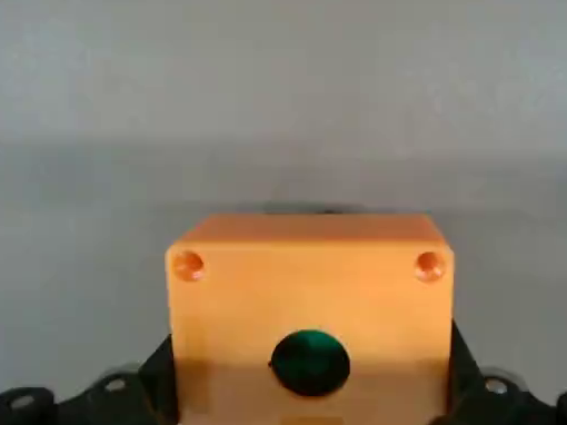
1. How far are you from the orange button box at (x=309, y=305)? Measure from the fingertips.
Around 4.1 cm
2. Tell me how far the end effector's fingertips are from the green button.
Around 3.4 cm
